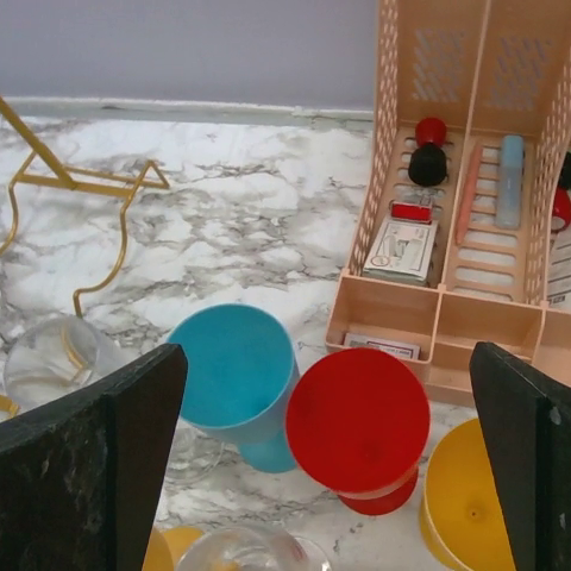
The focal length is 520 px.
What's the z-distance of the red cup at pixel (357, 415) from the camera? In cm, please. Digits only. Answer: 33.2
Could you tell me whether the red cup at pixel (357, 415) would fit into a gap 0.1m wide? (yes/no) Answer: Yes
